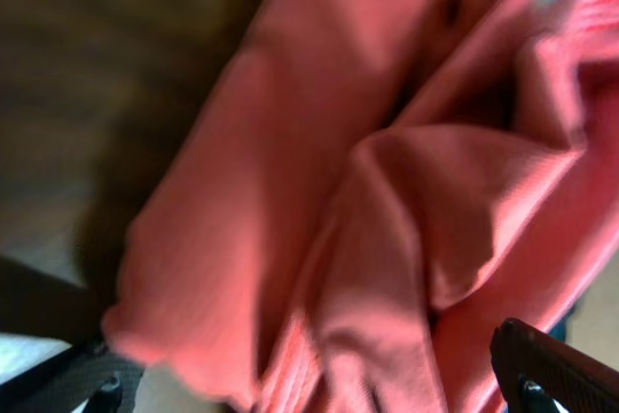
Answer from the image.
How should I move — left/right, up/down — so the gripper aims at the fabric seen at (426, 162) in mm? Reply in plain English.
Answer:
28 mm to the right and 41 mm up to line up with the fabric seen at (426, 162).
What's the along-axis gap between the gripper tips and the fabric seen at (426, 162) in mm? Reply in plain English.
Answer:
Around 18 mm forward.
